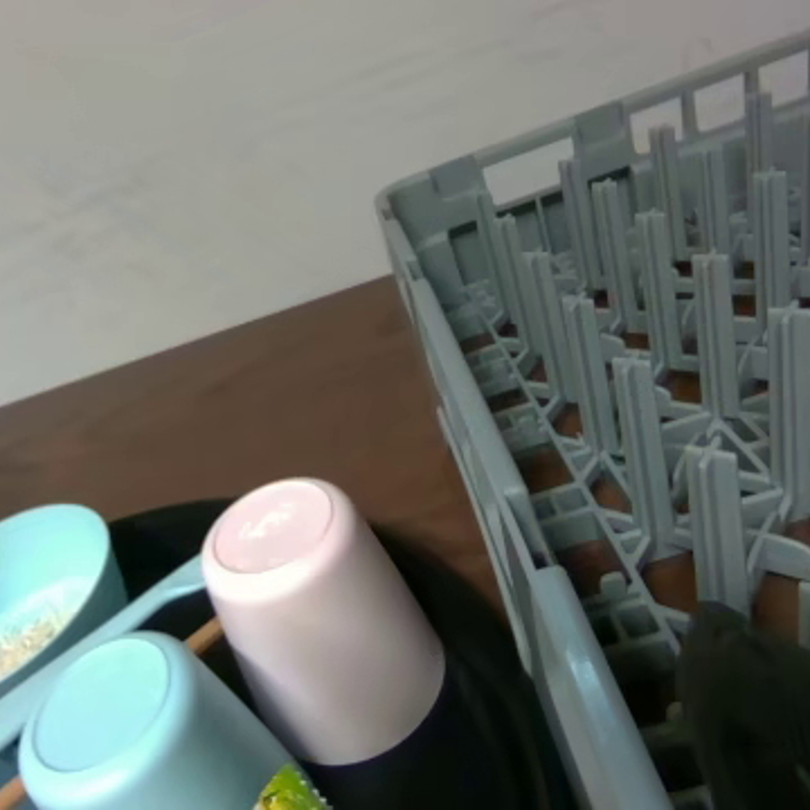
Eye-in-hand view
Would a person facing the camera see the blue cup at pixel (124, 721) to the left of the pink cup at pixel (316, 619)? no
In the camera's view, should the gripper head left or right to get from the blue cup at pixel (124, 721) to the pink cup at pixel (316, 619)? right
